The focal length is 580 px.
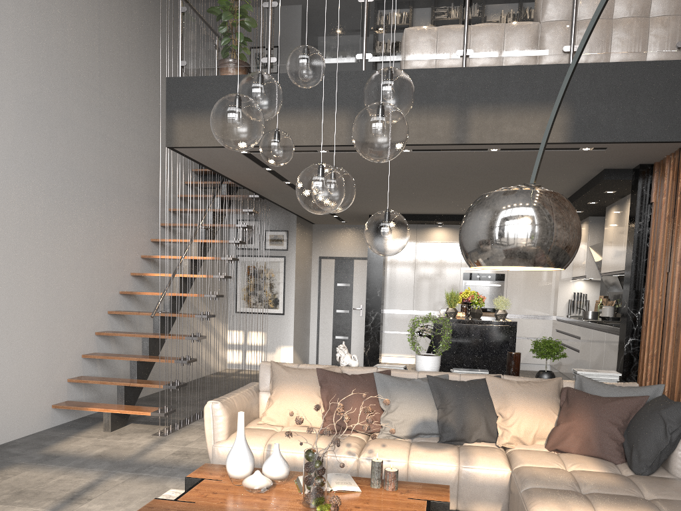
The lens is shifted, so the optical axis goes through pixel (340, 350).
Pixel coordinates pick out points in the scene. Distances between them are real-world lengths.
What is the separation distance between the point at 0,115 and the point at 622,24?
506 centimetres

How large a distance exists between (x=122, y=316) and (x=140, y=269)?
692 millimetres

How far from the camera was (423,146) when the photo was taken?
487cm

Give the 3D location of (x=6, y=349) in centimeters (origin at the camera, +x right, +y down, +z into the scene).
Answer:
(-289, -1, 504)

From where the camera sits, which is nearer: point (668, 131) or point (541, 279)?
point (668, 131)

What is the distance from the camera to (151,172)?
7.31 metres

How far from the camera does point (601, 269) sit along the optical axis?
7.17 m

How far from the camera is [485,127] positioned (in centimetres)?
471

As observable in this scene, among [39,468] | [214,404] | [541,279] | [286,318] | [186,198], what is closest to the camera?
[214,404]

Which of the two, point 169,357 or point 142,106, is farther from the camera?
point 142,106

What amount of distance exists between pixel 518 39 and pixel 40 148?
14.0 feet

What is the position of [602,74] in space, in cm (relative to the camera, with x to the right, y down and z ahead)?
(204, -214, 452)

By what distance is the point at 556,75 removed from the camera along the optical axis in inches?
180

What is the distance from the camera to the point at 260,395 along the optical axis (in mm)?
4738

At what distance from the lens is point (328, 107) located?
4920 mm

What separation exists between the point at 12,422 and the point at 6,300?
108cm

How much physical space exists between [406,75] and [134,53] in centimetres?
542

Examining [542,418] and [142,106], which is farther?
[142,106]

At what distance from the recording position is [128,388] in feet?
19.2

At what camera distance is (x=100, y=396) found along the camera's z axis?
254 inches

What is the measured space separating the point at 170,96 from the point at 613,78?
368cm

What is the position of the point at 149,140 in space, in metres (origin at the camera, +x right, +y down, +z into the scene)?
(-2.37, -2.59, 7.21)

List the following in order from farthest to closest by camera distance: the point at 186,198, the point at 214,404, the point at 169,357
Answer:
the point at 186,198 > the point at 169,357 > the point at 214,404
